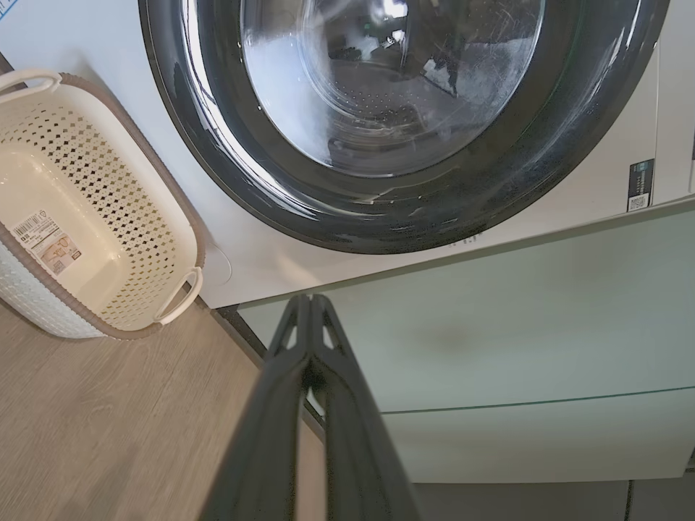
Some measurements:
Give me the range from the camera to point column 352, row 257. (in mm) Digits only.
535
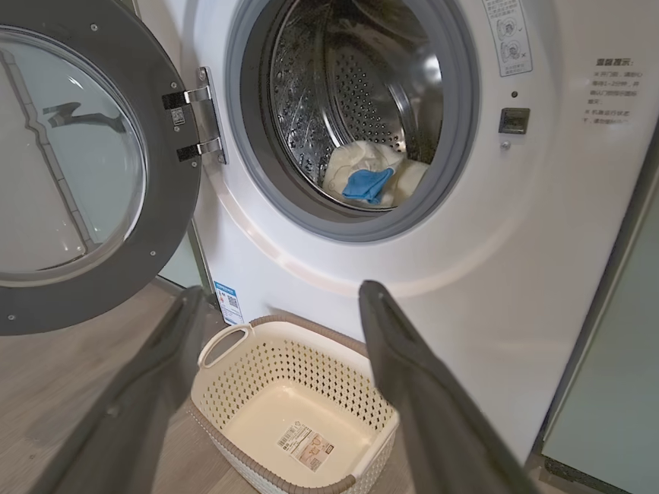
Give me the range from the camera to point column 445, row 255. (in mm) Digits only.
431
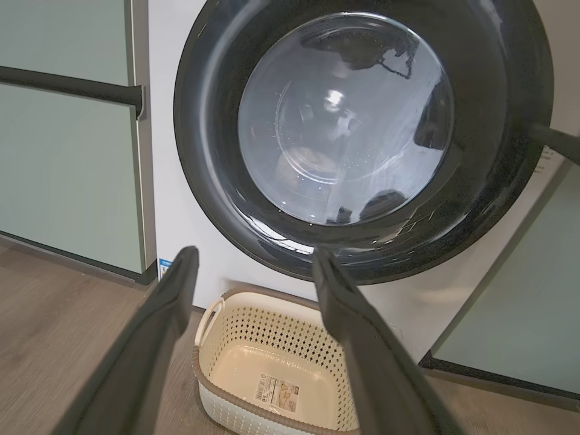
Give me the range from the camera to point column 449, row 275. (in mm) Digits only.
519
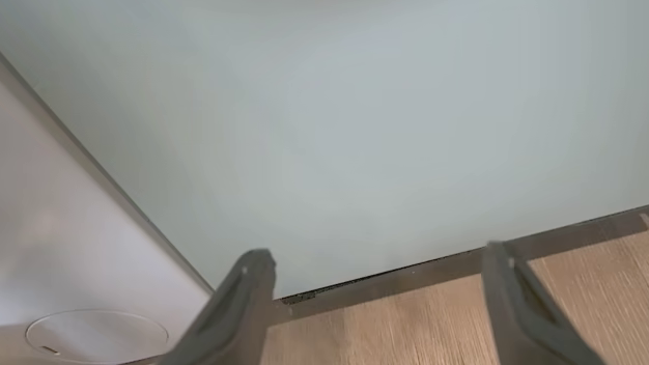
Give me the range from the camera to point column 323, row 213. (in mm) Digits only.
344
